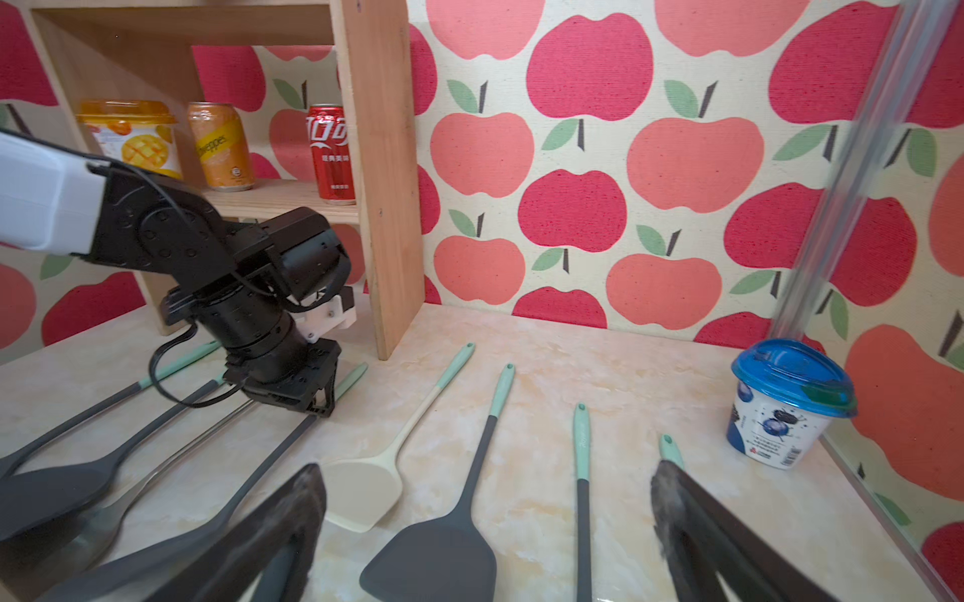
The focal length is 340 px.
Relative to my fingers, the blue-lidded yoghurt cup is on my right.
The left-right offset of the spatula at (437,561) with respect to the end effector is 0.038 meters to the left.
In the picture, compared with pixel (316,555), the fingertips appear higher.
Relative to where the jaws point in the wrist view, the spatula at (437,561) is 0.208 meters down.
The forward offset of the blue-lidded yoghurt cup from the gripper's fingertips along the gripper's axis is 0.198 meters.
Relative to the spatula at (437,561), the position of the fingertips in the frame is higher.
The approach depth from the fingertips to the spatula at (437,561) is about 0.085 meters.
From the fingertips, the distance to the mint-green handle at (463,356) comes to 0.421 meters.
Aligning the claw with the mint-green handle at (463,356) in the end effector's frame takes 0.035 meters to the left and 0.225 meters down.
